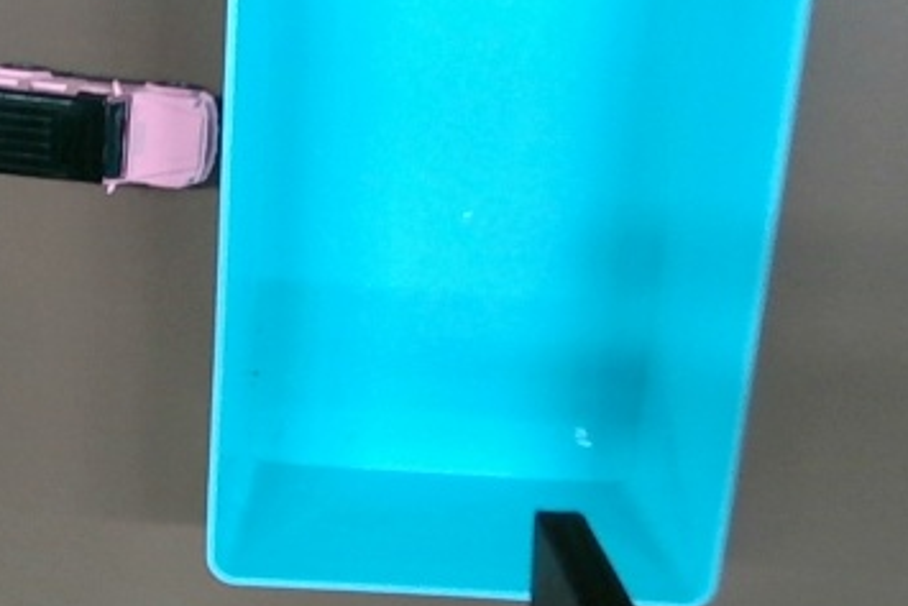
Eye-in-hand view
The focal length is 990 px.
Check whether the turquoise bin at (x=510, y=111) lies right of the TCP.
Yes.
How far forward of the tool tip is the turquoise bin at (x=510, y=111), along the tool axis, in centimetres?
Approx. 36.4 centimetres.
